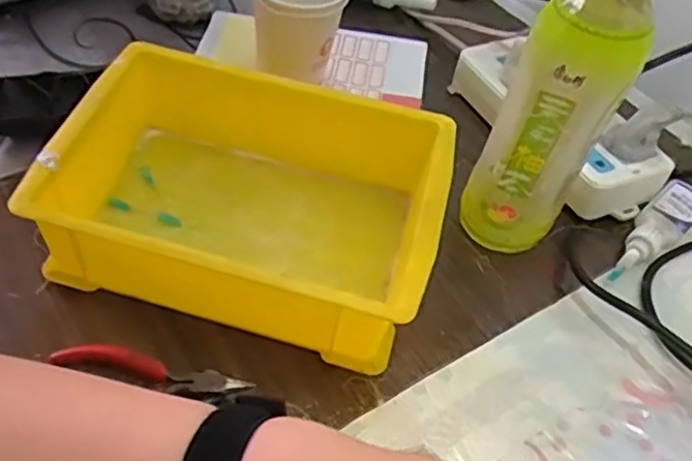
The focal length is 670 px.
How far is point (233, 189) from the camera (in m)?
0.41
